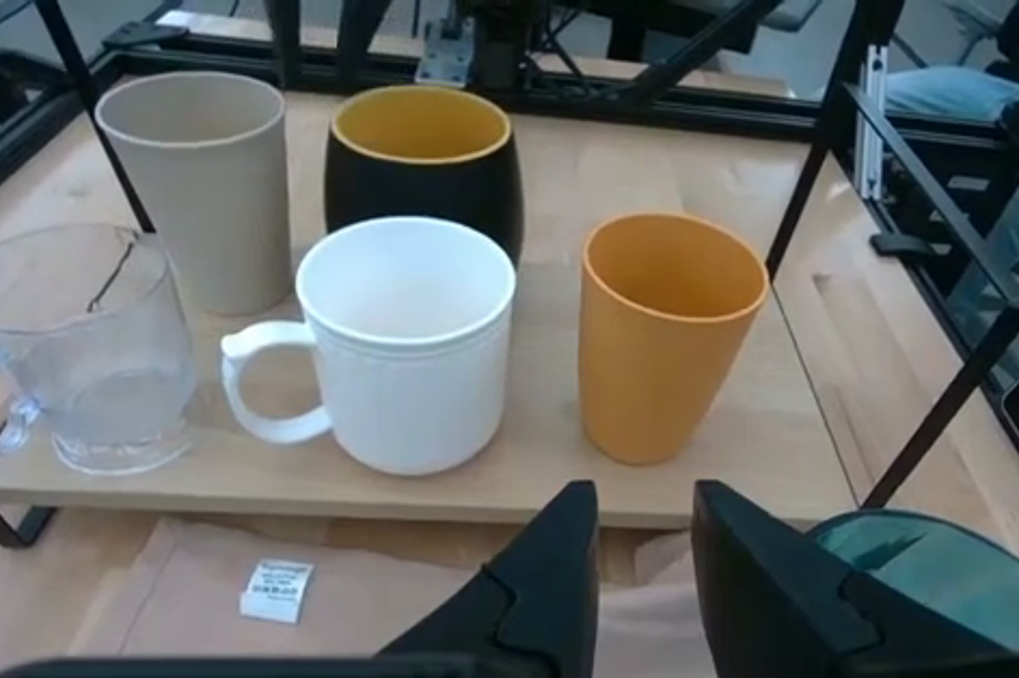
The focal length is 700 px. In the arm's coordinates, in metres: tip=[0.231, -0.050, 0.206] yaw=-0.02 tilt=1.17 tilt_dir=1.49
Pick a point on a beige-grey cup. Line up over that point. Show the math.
Beige-grey cup: at (201, 182)
Spot straight below the gripper: below the picture
Error right in the picture ≈ -0.178 m
Error up in the picture ≈ 0.235 m
Picture right, in the arm's axes = (cos(yaw), sin(yaw)) = (cos(-0.02), sin(-0.02)) = (1.000, -0.020)
Picture up, in the arm's axes = (-sin(yaw), cos(yaw)) = (0.020, 1.000)
Move = error right × picture right + error up × picture up = -0.178 × (1.000, -0.020) + 0.235 × (0.020, 1.000) = (-0.173, 0.239) m
New position = tip + move = (0.231, -0.050) + (-0.173, 0.239) = (0.058, 0.189) m
Distance to move = √((-0.173)² + 0.239²) = 0.295 m
Lined up already (within 0.02 m)? 0.295 ≥ 0.02, so no
